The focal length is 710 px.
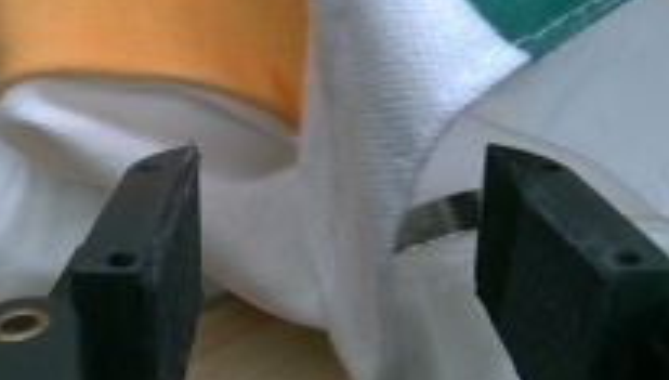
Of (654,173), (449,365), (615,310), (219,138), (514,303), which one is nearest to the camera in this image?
(615,310)

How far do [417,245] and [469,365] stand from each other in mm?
22

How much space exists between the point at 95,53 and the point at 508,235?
0.09 m

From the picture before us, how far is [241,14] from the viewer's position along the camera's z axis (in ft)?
0.51

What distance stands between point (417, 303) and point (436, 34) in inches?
1.91

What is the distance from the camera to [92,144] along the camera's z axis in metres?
0.14

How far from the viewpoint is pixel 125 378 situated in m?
0.07

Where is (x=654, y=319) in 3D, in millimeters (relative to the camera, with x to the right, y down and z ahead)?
(32, 13, 75)

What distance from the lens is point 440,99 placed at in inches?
3.46

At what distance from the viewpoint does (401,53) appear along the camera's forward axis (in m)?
0.09

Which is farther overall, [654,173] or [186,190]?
[654,173]

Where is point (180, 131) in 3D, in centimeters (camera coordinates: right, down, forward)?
(-3.4, -1.3, 15.1)

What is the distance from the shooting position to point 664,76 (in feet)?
0.84

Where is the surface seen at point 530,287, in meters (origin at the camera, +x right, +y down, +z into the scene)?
(0.024, 0.012, 0.090)

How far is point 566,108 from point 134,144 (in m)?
0.15

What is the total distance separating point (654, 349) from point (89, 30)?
118 mm

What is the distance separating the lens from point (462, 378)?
4.90 inches

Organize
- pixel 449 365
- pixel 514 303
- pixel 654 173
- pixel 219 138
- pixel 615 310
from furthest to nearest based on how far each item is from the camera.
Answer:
pixel 654 173
pixel 219 138
pixel 449 365
pixel 514 303
pixel 615 310

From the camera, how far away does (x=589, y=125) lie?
24.0cm

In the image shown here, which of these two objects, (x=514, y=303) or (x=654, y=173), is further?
(x=654, y=173)

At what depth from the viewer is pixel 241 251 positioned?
6.30 inches

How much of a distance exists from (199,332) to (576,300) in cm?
15.4

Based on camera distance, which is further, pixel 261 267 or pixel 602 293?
pixel 261 267
